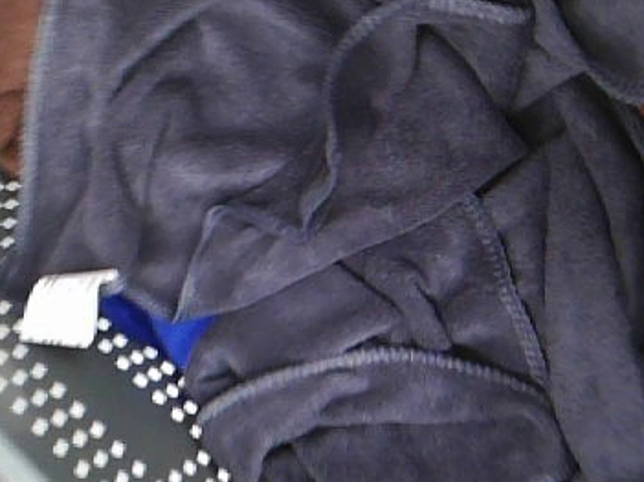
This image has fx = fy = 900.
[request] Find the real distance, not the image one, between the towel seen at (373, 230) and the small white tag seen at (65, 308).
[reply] 0.117 m
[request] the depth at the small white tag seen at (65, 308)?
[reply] 0.328 m
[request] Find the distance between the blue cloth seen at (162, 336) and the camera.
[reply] 0.365 m
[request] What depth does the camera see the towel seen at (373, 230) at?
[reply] 0.344 m
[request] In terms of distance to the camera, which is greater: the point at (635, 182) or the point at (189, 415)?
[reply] the point at (189, 415)
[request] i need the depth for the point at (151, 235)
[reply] 0.362 m
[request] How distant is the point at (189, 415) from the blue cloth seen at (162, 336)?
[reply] 0.036 m
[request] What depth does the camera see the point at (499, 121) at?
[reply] 0.324 m
